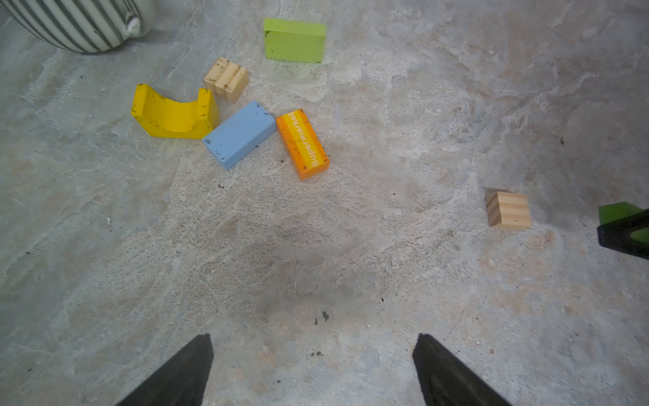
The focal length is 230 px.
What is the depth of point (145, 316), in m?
0.17
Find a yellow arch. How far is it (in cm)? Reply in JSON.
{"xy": [170, 119], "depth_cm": 20.0}
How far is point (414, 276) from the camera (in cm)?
19.9
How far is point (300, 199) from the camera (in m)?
0.21
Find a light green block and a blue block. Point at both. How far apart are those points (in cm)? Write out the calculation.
Light green block: at (294, 40), depth: about 22.6 cm
Blue block: at (248, 127), depth: about 20.4 cm
Difference in the image plane: about 9.8 cm
Depth difference = 22.6 - 20.4 = 2.2 cm
Straight-line distance = sqrt(difference in the image plane^2 + depth difference^2) = sqrt(9.8^2 + 2.2^2) = 10.0 cm
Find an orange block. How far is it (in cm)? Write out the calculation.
Position in the image: (296, 131)
Opposite edges: (288, 113), (316, 174)
Size in pixels = sqrt((316 - 288)^2 + (174 - 113)^2) = 67 px
Actual size: about 6.1 cm
Distance from the camera = focal length * actual size / size in pixels = 230 * 6.1 / 67 = 20.9 cm
